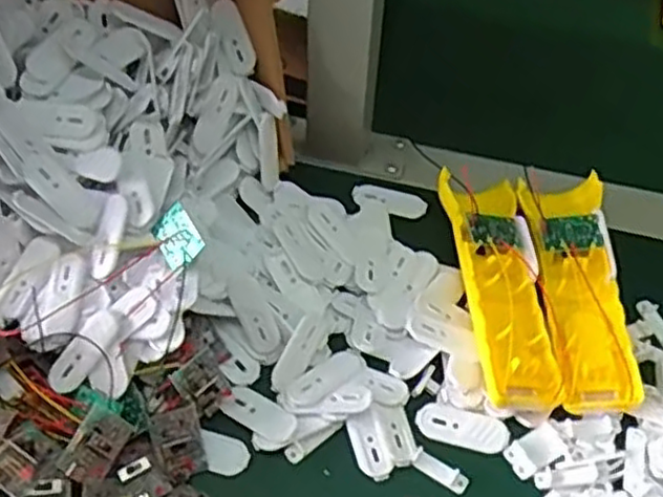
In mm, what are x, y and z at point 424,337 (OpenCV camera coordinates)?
(53, 51, 435)

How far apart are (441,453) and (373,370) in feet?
0.190

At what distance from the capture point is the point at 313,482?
0.402m

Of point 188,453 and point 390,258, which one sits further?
point 390,258

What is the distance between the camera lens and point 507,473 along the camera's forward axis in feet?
1.342

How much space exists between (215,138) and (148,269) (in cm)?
9.6

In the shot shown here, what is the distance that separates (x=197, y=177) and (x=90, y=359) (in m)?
0.124

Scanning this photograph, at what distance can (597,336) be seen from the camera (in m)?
0.427

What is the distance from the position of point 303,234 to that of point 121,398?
0.478ft

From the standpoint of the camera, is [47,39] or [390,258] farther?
[390,258]

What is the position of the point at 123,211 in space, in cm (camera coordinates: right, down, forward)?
(-11.5, -2.1, 41.6)

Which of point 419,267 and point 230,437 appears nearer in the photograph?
point 230,437

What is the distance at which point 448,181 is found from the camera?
47.4 cm

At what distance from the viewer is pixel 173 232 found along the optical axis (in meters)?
0.407

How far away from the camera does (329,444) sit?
41.2 cm

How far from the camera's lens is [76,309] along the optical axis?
15.48 inches

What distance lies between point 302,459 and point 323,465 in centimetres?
1.2

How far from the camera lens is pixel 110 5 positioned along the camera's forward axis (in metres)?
0.429

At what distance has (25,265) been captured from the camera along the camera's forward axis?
1.357 ft

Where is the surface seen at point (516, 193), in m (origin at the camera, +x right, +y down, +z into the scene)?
(0.119, -0.035, 0.491)

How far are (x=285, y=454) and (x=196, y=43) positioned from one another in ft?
0.770
